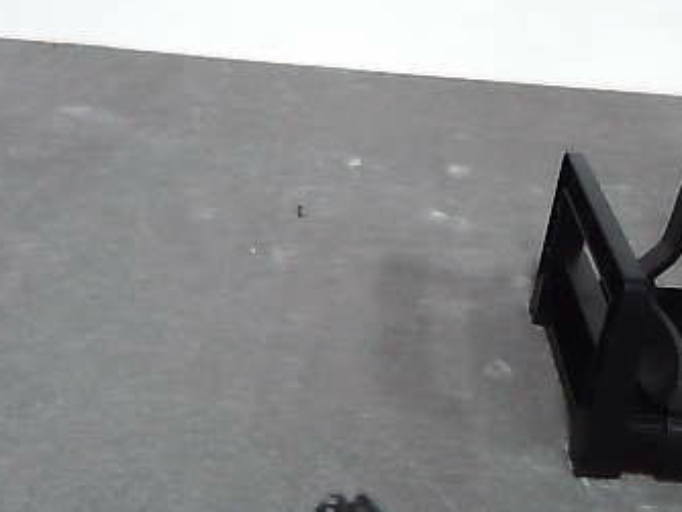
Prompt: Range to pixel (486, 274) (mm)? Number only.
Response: 465

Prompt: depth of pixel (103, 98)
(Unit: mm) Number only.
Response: 657

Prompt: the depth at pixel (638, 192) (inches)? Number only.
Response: 22.5

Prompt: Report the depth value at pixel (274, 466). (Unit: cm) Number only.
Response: 32.5

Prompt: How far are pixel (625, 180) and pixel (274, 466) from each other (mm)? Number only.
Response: 356

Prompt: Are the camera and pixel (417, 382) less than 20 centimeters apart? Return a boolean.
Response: False

